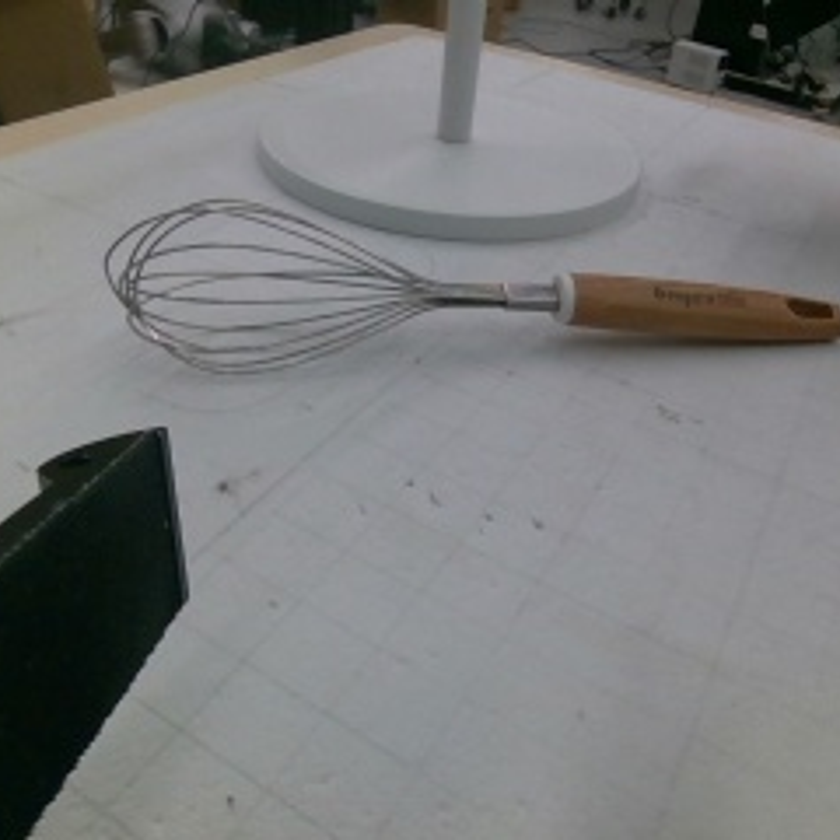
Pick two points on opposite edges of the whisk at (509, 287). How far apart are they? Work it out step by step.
Real size ≈ 26.6 cm
Edge pixels: (113, 287), (743, 287)
Size in the image = 743 − 113 = 630 px
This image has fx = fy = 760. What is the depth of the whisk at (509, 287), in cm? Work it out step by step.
Distance from the camera = focal length × real size ÷ size in the image = 760 × 26.6 ÷ 630 = 32.1 cm
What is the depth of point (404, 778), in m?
0.156
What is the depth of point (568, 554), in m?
0.208
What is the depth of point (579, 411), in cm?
25.9
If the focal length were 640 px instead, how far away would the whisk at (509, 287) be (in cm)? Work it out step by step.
Distance from the camera = focal length × real size ÷ size in the image = 640 × 26.6 ÷ 630 = 27.0 cm
